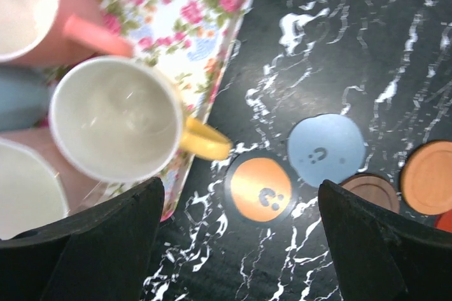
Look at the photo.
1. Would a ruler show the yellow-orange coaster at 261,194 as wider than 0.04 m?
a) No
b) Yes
b
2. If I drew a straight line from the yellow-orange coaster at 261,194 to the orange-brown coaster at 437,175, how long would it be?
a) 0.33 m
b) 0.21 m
b
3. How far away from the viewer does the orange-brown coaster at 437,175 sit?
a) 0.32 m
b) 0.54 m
a
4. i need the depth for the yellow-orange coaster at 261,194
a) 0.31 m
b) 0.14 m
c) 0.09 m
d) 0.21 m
a
